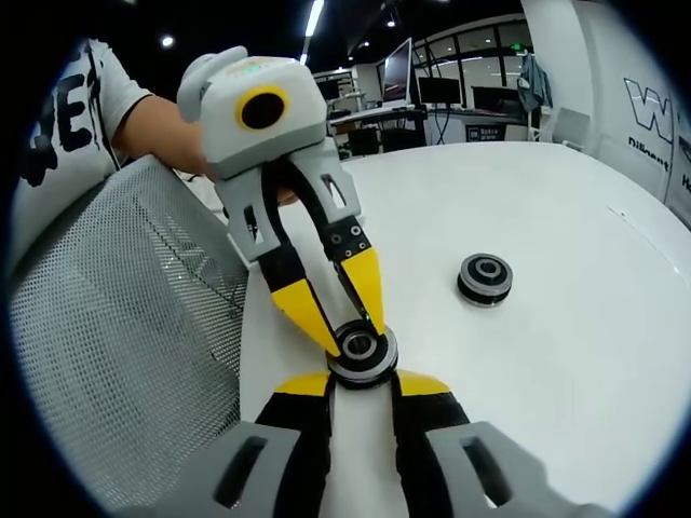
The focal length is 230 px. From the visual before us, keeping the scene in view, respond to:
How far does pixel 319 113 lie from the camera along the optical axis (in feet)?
0.357

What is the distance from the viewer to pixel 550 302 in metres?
0.130

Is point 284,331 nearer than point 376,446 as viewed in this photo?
No

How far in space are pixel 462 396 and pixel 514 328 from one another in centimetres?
6.2

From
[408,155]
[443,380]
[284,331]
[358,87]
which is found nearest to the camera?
[443,380]

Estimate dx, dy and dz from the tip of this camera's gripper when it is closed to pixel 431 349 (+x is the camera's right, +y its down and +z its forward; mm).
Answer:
(44, -9, 6)

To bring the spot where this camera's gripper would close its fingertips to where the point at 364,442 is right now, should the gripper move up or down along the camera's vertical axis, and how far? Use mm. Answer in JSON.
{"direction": "down", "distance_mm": 32}

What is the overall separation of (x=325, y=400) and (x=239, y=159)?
0.433 ft

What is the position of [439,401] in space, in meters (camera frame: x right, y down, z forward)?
(0.034, 0.055, 0.076)

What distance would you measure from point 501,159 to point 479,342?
1.581 ft

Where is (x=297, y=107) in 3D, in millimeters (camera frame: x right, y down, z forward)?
(-31, -84, 98)

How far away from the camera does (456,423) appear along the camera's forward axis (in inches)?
2.42

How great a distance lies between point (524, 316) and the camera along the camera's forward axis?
0.425 feet

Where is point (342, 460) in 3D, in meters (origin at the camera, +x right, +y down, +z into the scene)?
(-0.007, 0.102, 0.087)

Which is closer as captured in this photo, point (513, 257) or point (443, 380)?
point (443, 380)

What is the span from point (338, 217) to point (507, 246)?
17.0 cm

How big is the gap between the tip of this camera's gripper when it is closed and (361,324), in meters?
0.028

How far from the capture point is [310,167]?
130mm

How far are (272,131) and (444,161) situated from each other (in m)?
0.420

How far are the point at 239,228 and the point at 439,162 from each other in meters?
0.424

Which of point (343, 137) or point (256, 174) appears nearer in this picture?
point (256, 174)

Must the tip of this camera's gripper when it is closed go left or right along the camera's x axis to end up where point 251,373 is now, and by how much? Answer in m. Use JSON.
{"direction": "left", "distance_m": 0.079}

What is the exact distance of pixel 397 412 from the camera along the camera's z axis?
77 millimetres

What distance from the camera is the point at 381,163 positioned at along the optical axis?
1.505 ft

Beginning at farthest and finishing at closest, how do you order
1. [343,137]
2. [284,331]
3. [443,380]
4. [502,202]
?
[343,137] > [502,202] > [284,331] > [443,380]

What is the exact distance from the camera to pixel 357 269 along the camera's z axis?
0.401 ft

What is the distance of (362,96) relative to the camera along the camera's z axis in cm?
311.0
